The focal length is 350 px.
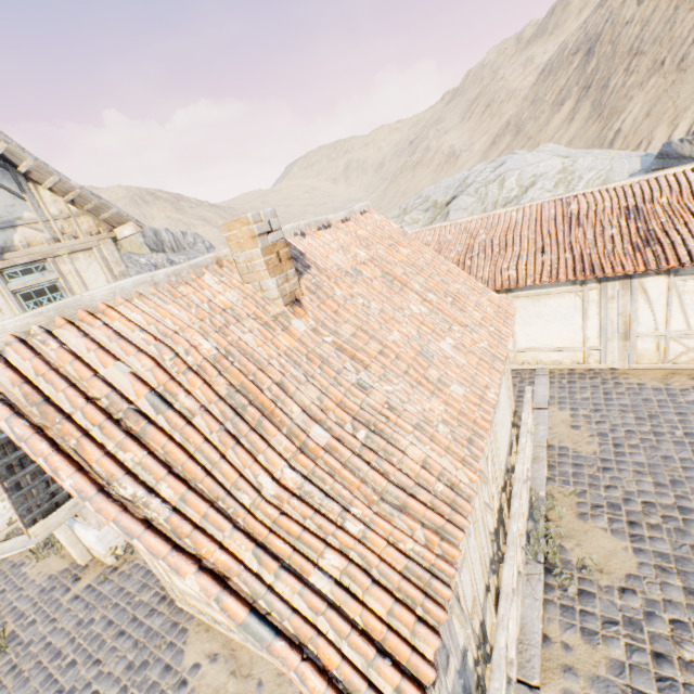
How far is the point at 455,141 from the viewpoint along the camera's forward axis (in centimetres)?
7994

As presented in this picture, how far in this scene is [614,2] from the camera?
4841 centimetres

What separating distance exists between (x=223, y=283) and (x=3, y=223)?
20.5 feet

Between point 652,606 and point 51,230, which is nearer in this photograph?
point 652,606

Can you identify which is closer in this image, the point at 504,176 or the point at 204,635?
the point at 204,635

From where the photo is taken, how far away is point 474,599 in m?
4.16

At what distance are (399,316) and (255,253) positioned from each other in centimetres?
252

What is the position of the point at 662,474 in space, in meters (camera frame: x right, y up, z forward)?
(5.95, -2.41, 6.55)

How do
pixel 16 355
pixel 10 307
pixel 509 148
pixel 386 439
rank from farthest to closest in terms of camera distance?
pixel 509 148, pixel 10 307, pixel 386 439, pixel 16 355

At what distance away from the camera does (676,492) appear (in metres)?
6.17

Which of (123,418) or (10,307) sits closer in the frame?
(123,418)

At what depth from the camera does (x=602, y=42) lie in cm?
4456

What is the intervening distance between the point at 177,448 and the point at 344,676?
199 cm

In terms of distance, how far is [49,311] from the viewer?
310 cm

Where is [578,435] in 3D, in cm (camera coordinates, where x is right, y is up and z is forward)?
(531, -203, 796)

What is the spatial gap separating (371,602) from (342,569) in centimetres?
32

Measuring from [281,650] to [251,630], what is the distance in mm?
229

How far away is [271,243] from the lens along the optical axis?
445cm

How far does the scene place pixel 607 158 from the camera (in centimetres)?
2217

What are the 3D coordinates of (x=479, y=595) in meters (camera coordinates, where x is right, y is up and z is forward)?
(1.71, -3.21, 4.47)

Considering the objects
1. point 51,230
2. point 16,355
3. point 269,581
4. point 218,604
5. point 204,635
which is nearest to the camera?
point 218,604

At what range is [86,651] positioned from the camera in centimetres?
653

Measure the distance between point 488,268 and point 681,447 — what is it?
5.92 m
